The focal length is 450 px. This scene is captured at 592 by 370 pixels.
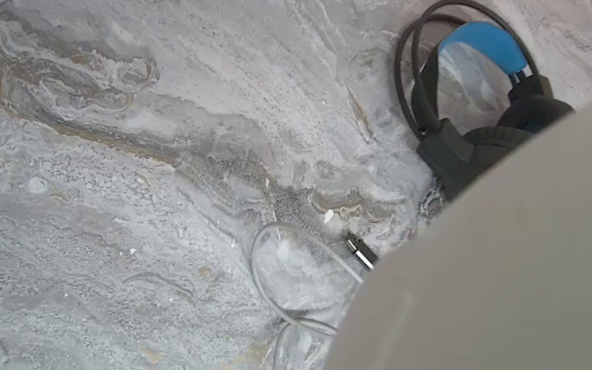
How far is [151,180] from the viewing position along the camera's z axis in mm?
324

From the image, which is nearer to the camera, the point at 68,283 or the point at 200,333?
the point at 68,283

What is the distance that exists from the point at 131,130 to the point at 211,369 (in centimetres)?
17.0

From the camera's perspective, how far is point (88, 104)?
12.22 inches

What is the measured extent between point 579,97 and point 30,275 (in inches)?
25.39

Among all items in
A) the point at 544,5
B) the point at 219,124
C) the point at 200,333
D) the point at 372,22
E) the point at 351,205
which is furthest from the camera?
the point at 544,5

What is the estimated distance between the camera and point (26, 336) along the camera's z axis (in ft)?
0.923

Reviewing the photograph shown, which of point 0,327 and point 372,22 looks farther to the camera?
point 372,22

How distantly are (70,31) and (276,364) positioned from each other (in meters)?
0.270

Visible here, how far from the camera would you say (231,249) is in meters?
0.345

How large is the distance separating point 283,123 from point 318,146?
0.037m

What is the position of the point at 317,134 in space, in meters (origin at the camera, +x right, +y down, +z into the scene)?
(0.019, -0.042, 0.391)

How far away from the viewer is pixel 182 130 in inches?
13.28

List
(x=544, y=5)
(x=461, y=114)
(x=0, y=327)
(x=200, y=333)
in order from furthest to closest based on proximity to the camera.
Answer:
1. (x=544, y=5)
2. (x=461, y=114)
3. (x=200, y=333)
4. (x=0, y=327)

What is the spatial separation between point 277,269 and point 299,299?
3.1 cm

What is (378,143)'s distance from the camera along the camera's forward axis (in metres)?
0.420

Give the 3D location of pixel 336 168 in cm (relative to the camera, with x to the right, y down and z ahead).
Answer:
(3.7, -1.4, 39.6)

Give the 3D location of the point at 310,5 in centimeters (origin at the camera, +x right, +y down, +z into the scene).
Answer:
(1.3, -15.2, 40.1)

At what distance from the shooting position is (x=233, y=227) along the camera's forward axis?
0.348 metres

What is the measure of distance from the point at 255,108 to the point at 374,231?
14.9cm

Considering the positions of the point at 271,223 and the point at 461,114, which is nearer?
the point at 271,223

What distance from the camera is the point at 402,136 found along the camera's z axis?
435mm

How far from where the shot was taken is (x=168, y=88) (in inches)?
13.23
